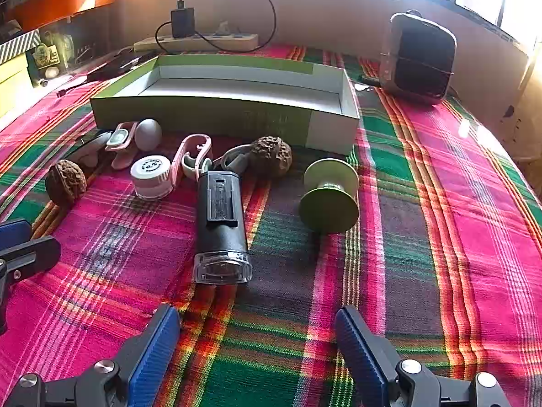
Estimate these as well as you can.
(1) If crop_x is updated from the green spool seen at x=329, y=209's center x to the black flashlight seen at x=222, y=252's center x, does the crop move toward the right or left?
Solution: Left.
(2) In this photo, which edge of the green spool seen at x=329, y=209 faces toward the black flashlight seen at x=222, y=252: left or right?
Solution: Left.
